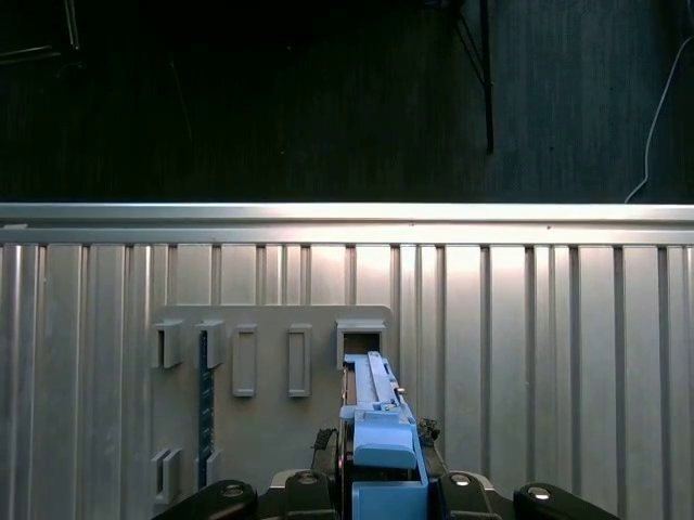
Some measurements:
I'd like the distance from the camera to the disk near x=374, y=416. (Unit: cm)
About 14 cm.
For the point at x=202, y=393 and the point at x=236, y=143, whose distance to the camera is larger?
The point at x=236, y=143.
Which is the far one, the point at x=451, y=260 or the point at x=574, y=60?
The point at x=574, y=60.
